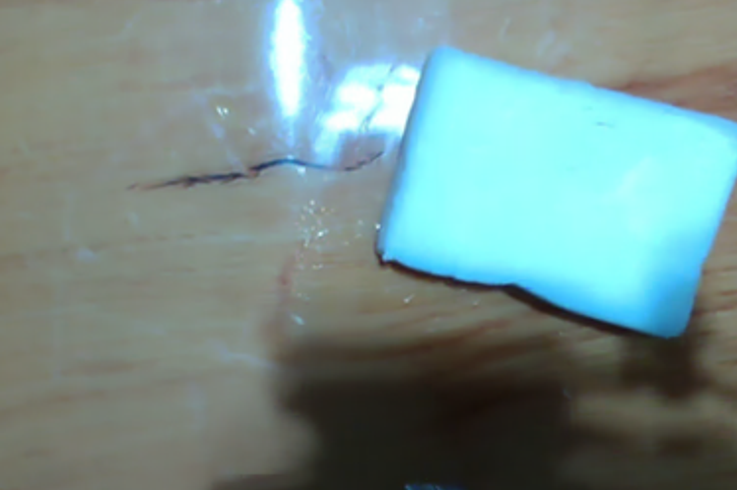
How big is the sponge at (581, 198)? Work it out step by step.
Physical size ~ 9.5 cm
Edge pixels: (402, 149), (714, 234)
Size in the image = sqrt((714 - 402)**2 + (234 - 149)**2) = 323 px
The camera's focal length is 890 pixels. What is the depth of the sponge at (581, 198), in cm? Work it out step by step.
Distance = focal length * physical size / size in the image = 890 * 9.5 / 323 = 26.2 cm
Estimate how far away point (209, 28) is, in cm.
28.7
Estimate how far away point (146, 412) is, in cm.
30.3
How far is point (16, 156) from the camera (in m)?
0.29
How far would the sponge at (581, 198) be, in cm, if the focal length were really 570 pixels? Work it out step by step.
Distance = focal length * physical size / size in the image = 570 * 9.5 / 323 = 16.8 cm
